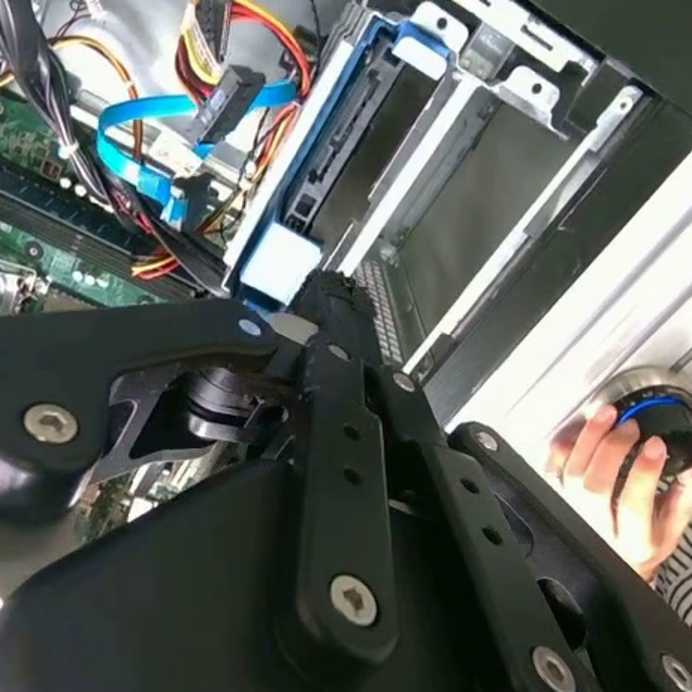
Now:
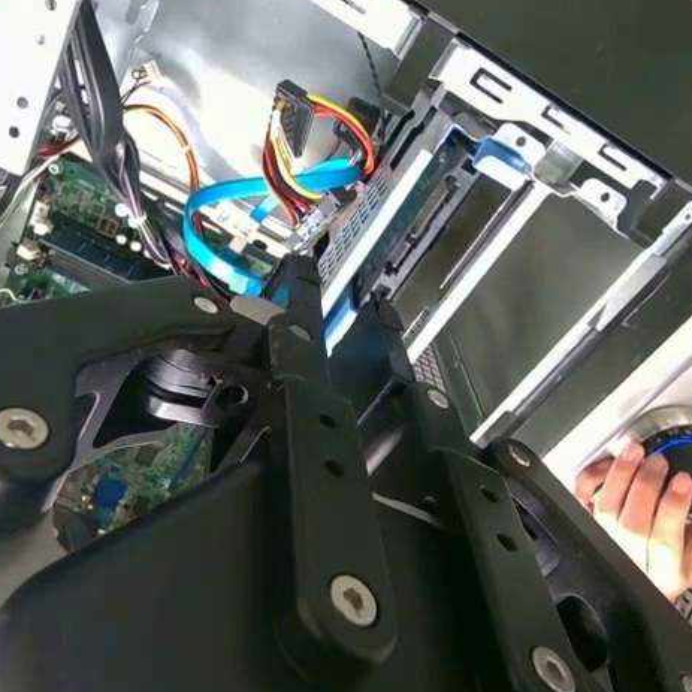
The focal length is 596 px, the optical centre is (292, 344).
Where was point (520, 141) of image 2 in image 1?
[441, 23]
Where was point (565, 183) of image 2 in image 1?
[495, 76]
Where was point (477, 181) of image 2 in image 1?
[401, 73]
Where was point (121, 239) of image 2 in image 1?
[66, 183]
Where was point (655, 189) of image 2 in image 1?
[586, 73]
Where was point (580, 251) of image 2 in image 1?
[528, 174]
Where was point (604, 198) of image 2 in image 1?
[535, 89]
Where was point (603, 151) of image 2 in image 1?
[526, 27]
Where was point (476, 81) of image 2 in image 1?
out of view
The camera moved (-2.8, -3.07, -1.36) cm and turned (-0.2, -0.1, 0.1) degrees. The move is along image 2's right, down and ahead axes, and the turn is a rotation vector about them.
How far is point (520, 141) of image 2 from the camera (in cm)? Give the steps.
Same point in image 1: (441, 23)
Lens distortion: small
Without the rotation = (441, 23) rotated by (0.2, 0.1, -0.1) degrees = (442, 20)
Disparity in y = 20 - 141 = -121 px
Pixels from centre = 20 - 344 = -324 px
Depth = (focal length * move down - pixels from centre * move ahead) / disparity = (596 * (-3.07) - (-324) * (-1.36)) / (-121) = (-1829.72 - 440.64) / (-121) = -2270.36 / (-121) = 18.8 cm
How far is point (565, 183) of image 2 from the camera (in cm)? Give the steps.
Same point in image 1: (495, 76)
Lens distortion: small
Without the rotation = (495, 76) rotated by (0.2, 0.1, -0.1) degrees = (496, 73)
Disparity in y = 73 - 183 = -110 px
Pixels from centre = 73 - 344 = -271 px
Depth = (focal length * move down - pixels from centre * move ahead) / disparity = (596 * (-3.07) - (-271) * (-1.36)) / (-110) = (-1829.72 - 368.56) / (-110) = -2198.28 / (-110) = 20.0 cm
